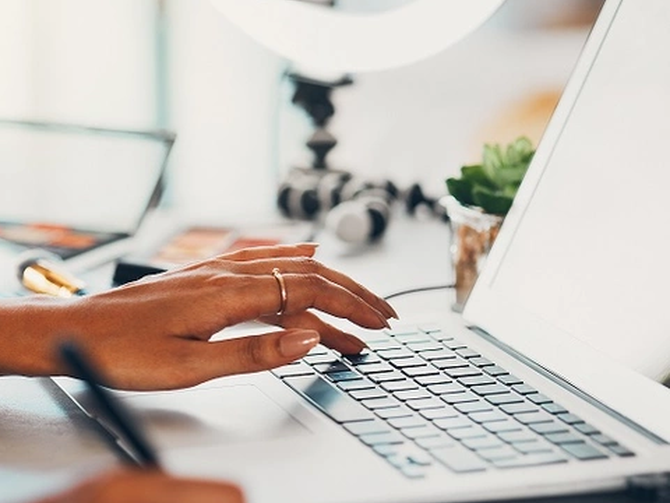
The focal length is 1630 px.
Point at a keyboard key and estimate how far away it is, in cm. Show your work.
Location: (328, 398)
Edge pixels: (284, 379), (367, 419)
Span in pixels = sqrt((367 - 284)**2 + (419 - 379)**2) = 92 px
Physical span ~ 4.7 cm
Distance from the camera = focal length * physical span / span in pixels = 1630 * 4.7 / 92 = 83.3 cm
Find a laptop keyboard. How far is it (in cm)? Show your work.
Location: (444, 407)
Edge pixels: (277, 370), (631, 454)
Span in pixels = sqrt((631 - 277)**2 + (454 - 370)**2) = 364 px
Physical span ~ 17.9 cm
Distance from the camera = focal length * physical span / span in pixels = 1630 * 17.9 / 364 = 80.2 cm
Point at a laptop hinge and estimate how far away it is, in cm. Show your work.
Location: (570, 387)
Edge pixels: (468, 326), (666, 445)
Span in pixels = sqrt((666 - 468)**2 + (445 - 326)**2) = 231 px
Physical span ~ 11.2 cm
Distance from the camera = focal length * physical span / span in pixels = 1630 * 11.2 / 231 = 79.0 cm
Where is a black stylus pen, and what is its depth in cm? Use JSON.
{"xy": [126, 426], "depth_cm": 58.1}
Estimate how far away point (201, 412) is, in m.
0.81
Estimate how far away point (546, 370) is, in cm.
86.6
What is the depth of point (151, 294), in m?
0.84
